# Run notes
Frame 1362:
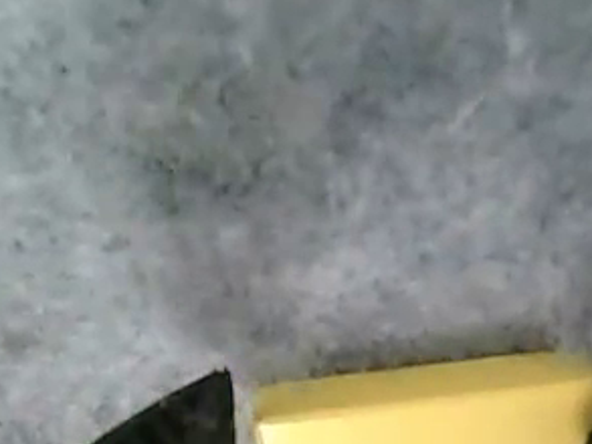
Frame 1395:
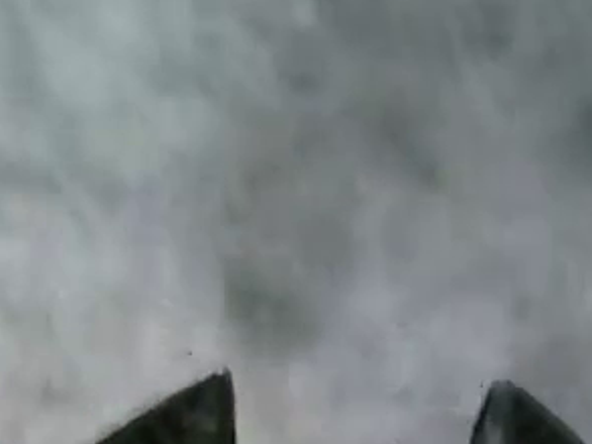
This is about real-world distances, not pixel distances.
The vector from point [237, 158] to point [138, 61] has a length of 16 millimetres.
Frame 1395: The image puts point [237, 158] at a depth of 110 millimetres.
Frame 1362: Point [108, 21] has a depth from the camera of 101 millimetres.
